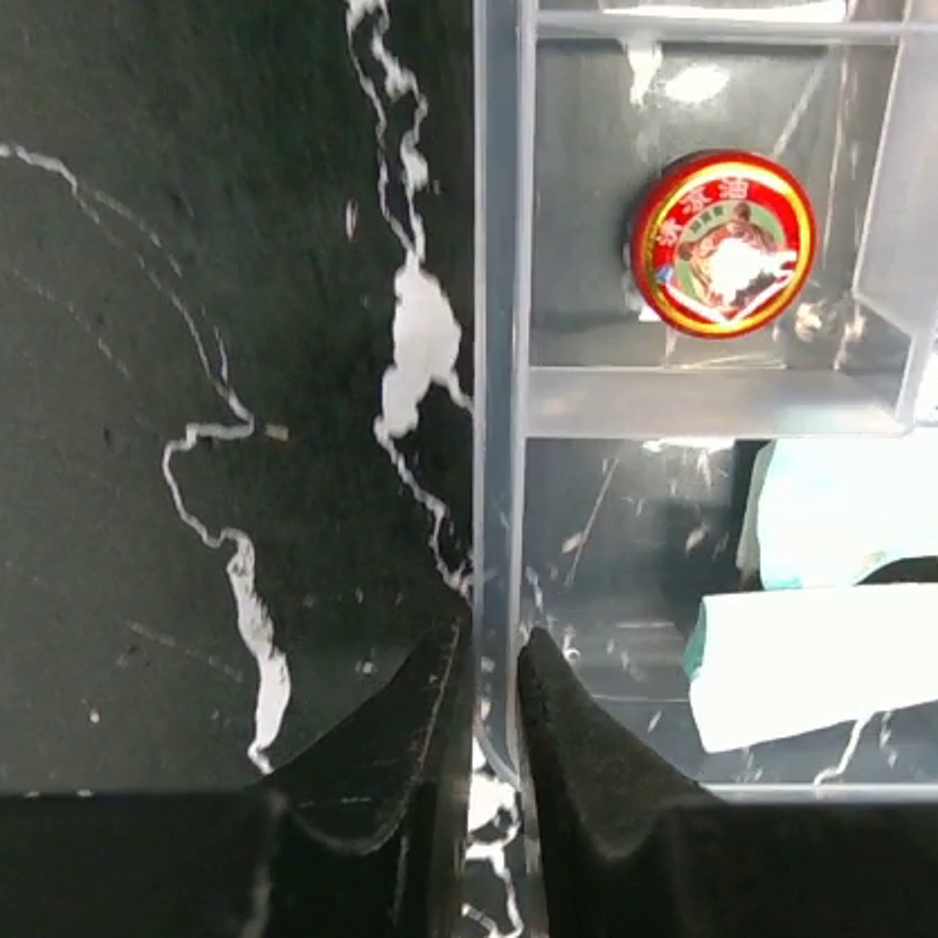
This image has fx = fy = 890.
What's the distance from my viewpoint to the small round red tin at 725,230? 12.3 centimeters
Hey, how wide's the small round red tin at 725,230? 2.6 centimeters
